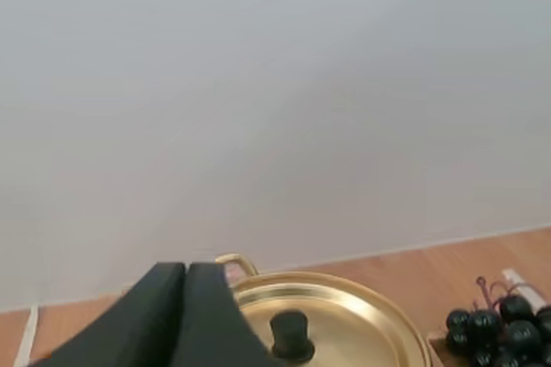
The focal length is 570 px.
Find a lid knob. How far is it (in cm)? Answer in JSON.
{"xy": [292, 348], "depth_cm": 33.2}
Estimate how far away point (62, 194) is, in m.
0.515
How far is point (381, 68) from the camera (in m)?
0.507
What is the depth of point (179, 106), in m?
0.497
